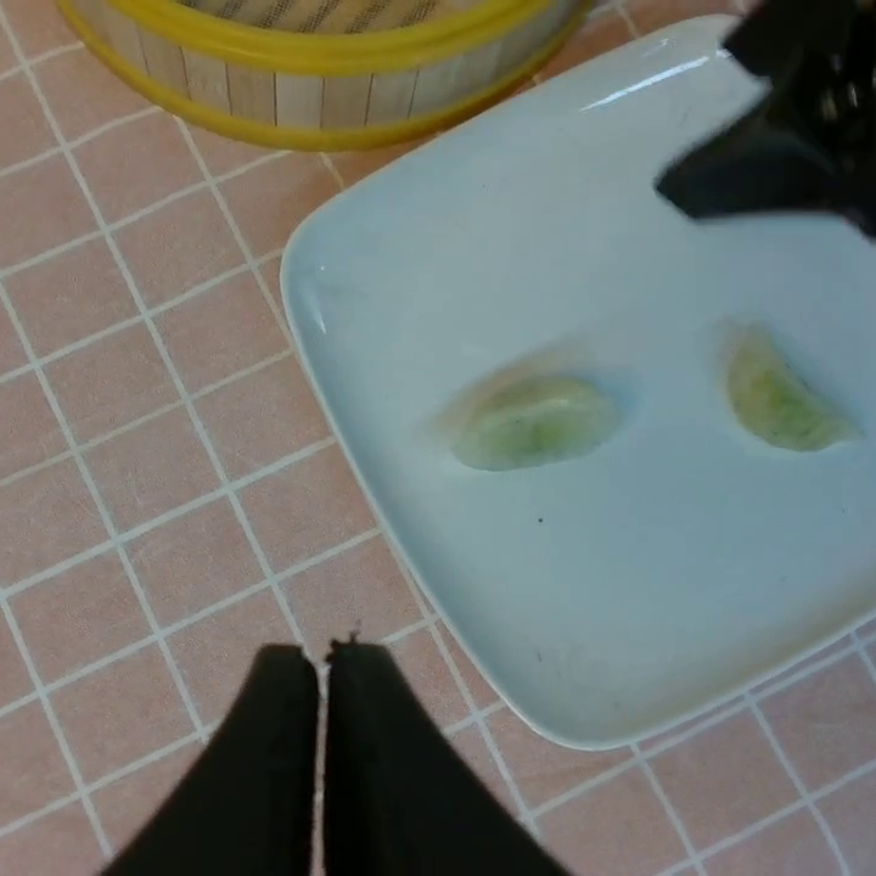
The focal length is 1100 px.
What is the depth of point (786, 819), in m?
0.409
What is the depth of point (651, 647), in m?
0.415
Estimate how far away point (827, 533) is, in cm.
42.5
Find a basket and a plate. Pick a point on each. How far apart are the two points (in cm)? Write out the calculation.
Basket: at (299, 74), depth ≈ 39.4 cm
Plate: at (640, 570), depth ≈ 42.0 cm
Gap in the image plane ≈ 22.2 cm
Depth gap = 42.0 - 39.4 = 2.6 cm
Total distance = √(gap in the image plane² + depth gap²) = √(22.2² + 2.6²) = 22.4 cm
